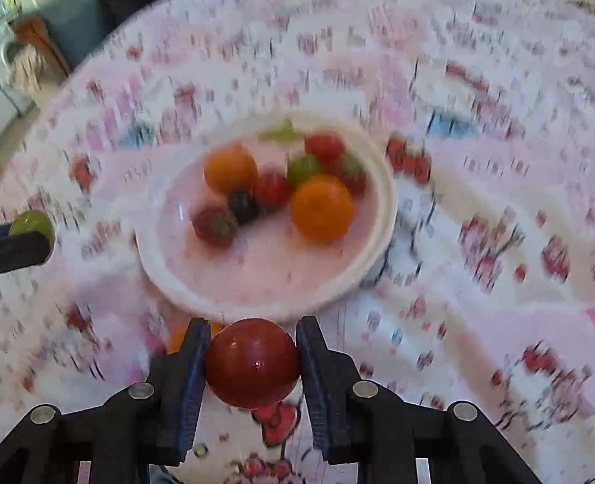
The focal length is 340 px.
estimated depth of the spot at pixel [320, 400] (centimetres): 7.7
measured depth of the spot at pixel [150, 107] (centimetres): 36.4
range the spot at pixel [488, 81] to the spot at pixel [239, 289] (centimetres): 33.1
